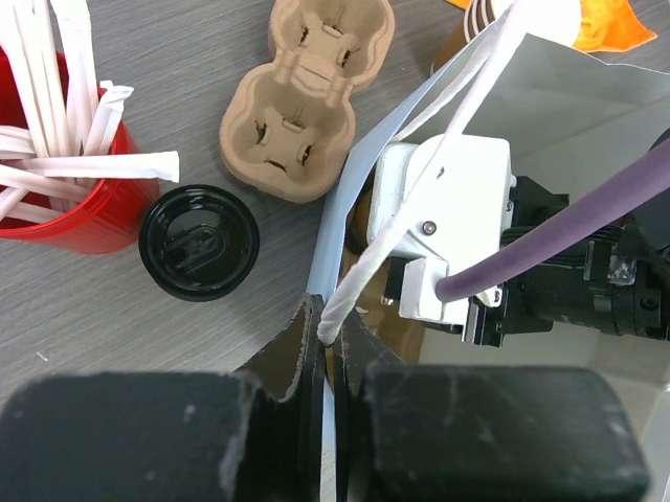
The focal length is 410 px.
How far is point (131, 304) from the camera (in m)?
0.359
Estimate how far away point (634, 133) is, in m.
0.208
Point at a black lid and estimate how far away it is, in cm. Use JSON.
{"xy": [199, 234], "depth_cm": 32.6}
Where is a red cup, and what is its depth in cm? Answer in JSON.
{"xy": [103, 225], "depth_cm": 26.4}
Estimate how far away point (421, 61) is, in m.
0.453
